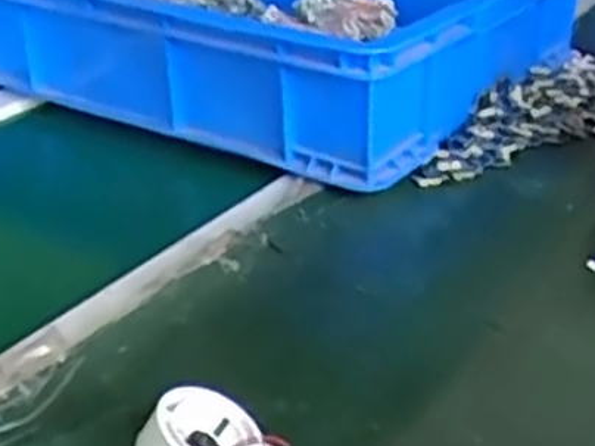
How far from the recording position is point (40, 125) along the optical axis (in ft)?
2.987

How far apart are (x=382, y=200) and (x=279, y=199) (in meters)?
0.077

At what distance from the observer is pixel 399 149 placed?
0.725 m

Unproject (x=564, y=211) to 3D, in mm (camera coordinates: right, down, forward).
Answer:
(202, -9, 712)

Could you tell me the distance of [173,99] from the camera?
2.615 ft

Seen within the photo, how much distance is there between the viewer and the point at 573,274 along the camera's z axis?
63.0 centimetres

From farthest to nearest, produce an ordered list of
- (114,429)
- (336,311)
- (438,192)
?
(438,192)
(336,311)
(114,429)

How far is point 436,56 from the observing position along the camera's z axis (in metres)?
0.720

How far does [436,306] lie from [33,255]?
52.6 centimetres

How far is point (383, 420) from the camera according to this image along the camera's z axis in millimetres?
515

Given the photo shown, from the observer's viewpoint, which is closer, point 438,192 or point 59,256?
point 438,192

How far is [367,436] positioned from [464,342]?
99 mm

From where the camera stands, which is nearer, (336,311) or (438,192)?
(336,311)

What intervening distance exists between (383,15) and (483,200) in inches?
13.21

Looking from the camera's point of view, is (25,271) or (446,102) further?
(25,271)

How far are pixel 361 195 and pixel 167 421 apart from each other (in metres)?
0.311

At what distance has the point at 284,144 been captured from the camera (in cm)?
73.7

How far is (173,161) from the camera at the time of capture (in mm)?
833

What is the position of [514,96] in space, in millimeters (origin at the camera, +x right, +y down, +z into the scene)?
(193, -112, 836)

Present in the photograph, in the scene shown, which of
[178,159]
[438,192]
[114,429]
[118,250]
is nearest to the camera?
[114,429]

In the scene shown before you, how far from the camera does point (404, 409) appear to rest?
521mm

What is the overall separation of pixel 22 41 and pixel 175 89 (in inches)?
7.10

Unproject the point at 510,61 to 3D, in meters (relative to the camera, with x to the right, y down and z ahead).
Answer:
(0.195, -0.148, 0.860)
